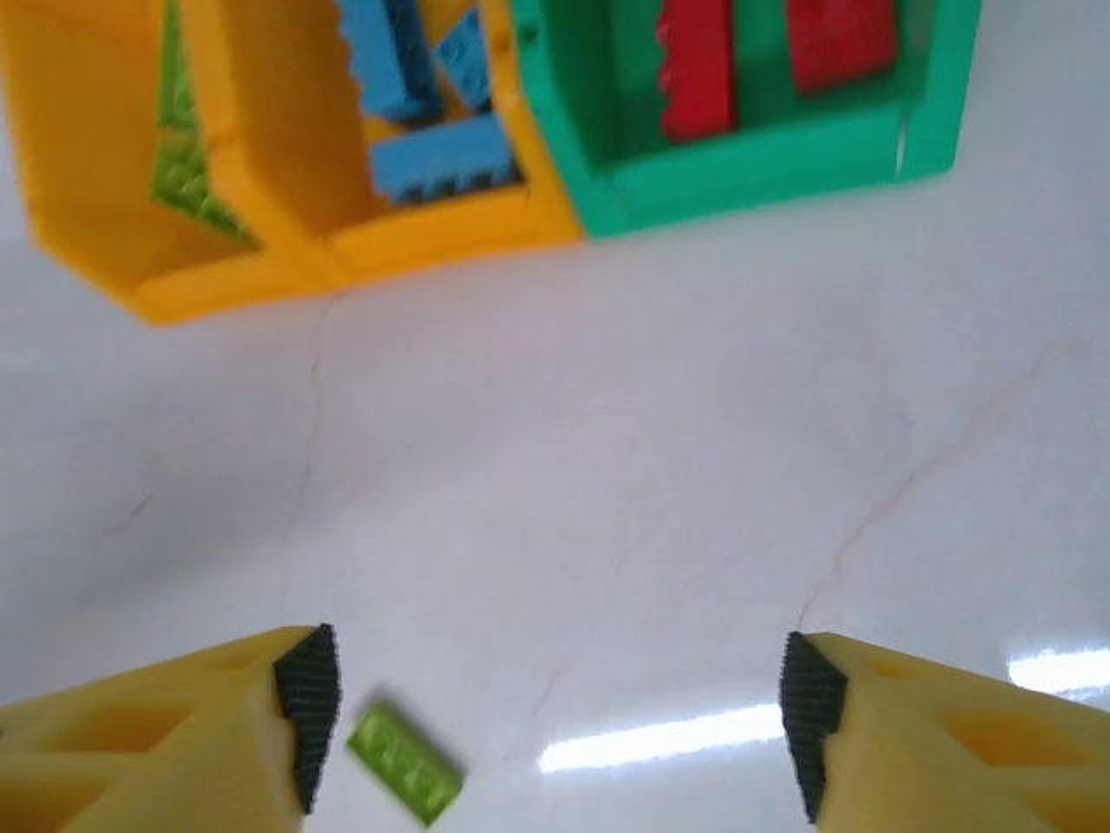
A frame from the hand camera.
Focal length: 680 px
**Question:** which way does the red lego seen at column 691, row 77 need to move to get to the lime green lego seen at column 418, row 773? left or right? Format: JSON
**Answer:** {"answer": "left"}

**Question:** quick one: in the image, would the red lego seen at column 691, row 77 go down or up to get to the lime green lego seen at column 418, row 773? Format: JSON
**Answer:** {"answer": "down"}

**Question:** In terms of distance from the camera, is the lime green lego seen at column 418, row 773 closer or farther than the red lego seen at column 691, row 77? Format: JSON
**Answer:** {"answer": "farther"}

